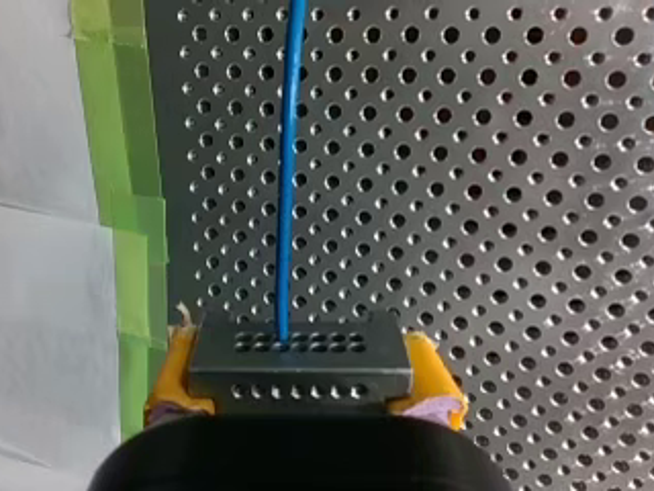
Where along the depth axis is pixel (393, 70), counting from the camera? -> Roughly 335 mm from the viewpoint.
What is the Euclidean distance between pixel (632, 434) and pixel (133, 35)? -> Looks like 377 mm.
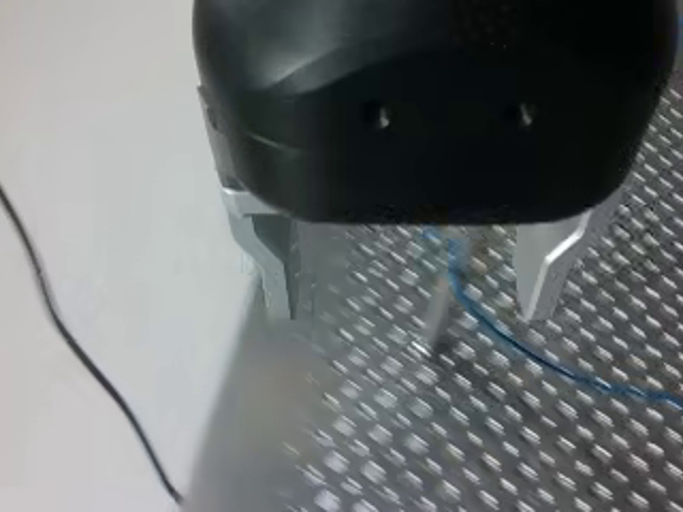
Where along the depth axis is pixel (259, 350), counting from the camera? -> Roughly 375 mm from the viewpoint.
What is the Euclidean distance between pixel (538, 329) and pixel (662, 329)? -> Looks like 78 mm.
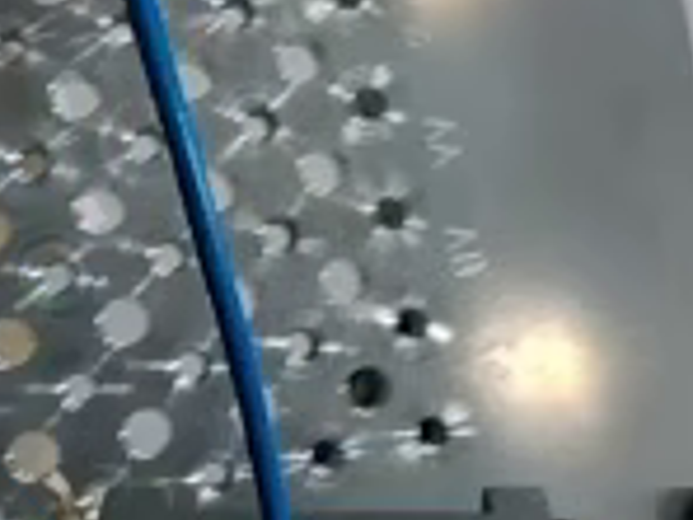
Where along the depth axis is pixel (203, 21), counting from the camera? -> Roughly 249 mm from the viewpoint.
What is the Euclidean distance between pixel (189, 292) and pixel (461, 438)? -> Looks like 55 mm.
